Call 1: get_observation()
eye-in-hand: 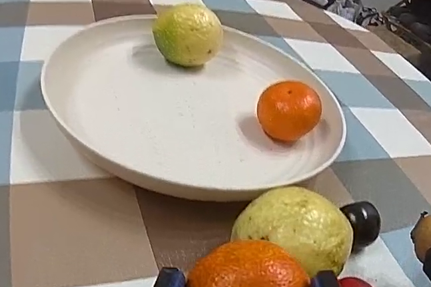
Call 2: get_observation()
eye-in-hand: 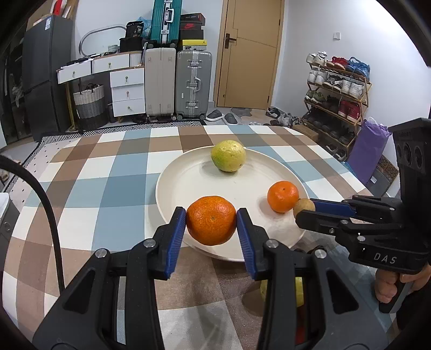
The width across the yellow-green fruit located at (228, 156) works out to 6 centimetres.
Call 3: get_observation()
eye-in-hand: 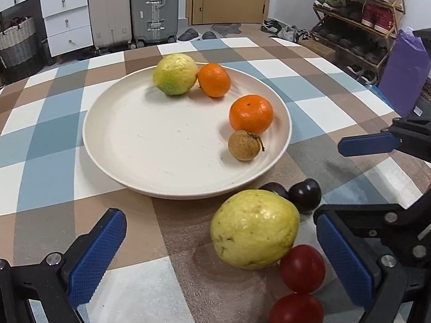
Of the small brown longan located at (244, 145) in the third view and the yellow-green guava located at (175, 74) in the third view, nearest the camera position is the small brown longan.
